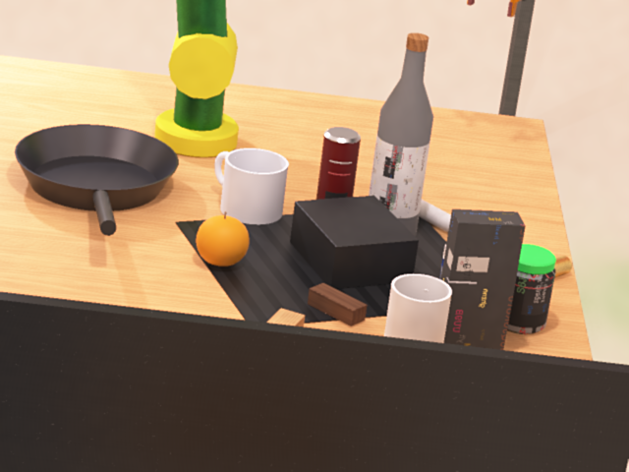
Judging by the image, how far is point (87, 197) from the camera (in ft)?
8.678

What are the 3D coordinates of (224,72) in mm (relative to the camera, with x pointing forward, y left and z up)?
(2834, 136, 248)

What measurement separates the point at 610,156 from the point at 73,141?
105.02 inches

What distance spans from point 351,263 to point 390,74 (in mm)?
3146

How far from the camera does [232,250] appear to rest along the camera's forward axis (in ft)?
8.265

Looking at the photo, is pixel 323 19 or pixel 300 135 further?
pixel 323 19

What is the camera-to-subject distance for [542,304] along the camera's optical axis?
2.458m

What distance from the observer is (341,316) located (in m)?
2.443

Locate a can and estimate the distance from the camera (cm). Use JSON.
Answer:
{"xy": [338, 163], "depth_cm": 267.5}

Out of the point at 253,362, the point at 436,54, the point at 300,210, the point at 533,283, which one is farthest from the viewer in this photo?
the point at 436,54

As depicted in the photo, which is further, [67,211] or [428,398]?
[67,211]

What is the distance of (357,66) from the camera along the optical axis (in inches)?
222.29

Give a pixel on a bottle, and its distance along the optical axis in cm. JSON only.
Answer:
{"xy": [404, 139], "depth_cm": 261.3}

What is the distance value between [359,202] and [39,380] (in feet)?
2.126

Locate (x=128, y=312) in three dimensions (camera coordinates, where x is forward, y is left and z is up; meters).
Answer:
(2.125, 0.212, -0.087)

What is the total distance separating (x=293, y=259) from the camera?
2.599 metres

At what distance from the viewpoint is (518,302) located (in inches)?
96.53

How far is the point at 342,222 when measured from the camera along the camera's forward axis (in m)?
2.569

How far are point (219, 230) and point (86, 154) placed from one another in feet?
1.322
